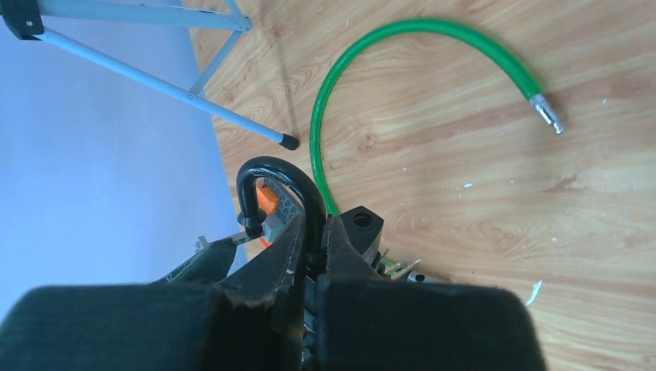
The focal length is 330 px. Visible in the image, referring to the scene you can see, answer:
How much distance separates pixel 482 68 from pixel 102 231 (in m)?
0.655

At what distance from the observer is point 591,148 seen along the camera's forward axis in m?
0.229

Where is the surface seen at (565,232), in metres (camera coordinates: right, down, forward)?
(0.184, 0.037, 0.251)

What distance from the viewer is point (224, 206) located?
742 millimetres

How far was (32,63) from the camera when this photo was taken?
0.567m

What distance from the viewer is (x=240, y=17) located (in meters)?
0.449

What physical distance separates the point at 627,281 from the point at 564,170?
8.6 cm

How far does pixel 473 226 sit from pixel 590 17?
0.178m

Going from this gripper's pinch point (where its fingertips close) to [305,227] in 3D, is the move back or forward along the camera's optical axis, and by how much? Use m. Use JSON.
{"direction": "back", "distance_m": 0.025}

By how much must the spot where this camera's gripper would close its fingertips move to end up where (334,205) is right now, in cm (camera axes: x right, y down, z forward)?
(1.9, 1.2, 30.0)

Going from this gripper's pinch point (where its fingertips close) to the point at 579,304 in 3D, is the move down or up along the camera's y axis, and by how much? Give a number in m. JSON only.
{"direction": "down", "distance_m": 0.076}

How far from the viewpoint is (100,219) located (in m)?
0.601

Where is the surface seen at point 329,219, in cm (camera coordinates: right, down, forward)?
(0.2, 1.4, 13.4)

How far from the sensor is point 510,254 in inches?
11.31

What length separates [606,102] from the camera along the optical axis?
21.8 cm

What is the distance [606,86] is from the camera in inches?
8.50

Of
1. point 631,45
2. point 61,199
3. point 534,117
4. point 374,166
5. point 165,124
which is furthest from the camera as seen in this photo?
point 165,124

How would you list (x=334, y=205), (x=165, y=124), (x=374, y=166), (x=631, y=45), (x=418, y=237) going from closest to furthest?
(x=631, y=45)
(x=418, y=237)
(x=374, y=166)
(x=334, y=205)
(x=165, y=124)

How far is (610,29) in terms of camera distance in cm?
20.9

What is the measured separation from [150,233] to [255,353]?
0.682 m

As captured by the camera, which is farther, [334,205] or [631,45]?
[334,205]

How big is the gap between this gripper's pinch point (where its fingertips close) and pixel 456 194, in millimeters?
210

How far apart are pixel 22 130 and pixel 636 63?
30.69 inches

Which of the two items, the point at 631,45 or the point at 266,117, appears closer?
the point at 631,45

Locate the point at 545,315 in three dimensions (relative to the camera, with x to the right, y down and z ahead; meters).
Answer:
(0.185, 0.111, 0.275)

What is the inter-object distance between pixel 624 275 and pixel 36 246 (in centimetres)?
75.7

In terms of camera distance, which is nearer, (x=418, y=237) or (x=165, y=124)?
(x=418, y=237)
